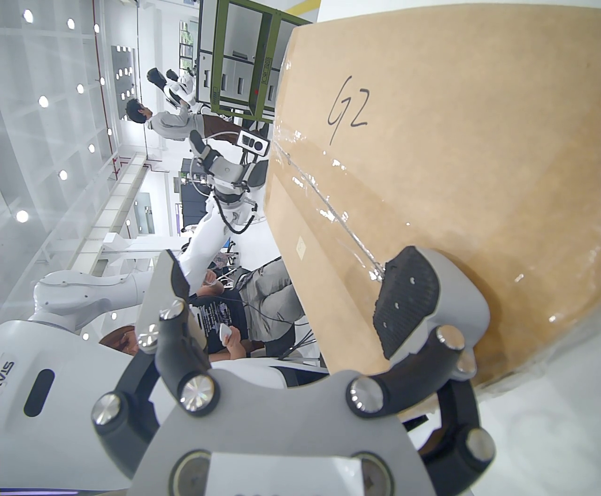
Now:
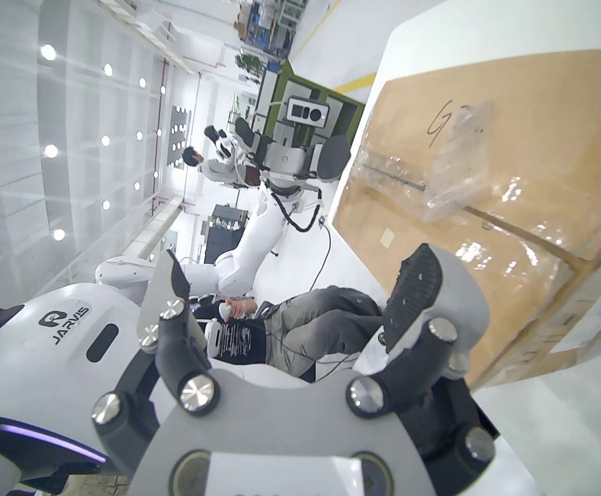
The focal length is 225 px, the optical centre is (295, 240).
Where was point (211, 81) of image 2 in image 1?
[152, 8]
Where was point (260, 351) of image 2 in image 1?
[241, 323]
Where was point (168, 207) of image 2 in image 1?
[132, 167]
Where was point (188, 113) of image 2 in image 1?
[131, 52]
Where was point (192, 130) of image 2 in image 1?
[139, 73]
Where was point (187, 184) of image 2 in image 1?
[147, 138]
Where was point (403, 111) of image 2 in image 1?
[311, 80]
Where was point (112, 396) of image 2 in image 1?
on the gripper
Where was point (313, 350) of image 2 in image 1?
[290, 315]
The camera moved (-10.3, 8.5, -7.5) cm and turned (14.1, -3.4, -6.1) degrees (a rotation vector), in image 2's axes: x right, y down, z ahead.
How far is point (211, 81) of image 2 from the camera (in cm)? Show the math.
In image 1: (152, 8)
Lens distortion: too large to triangulate
Estimated depth ≈ 561.1 cm
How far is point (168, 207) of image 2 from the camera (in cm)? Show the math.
In image 1: (132, 167)
Lens distortion: small
Without the rotation = (132, 167) rotated by (-14.1, 3.4, 6.1) degrees = (164, 212)
Disparity in y = 212 - 207 = 5 px, too small to triangulate
Estimated depth ≈ 607.2 cm
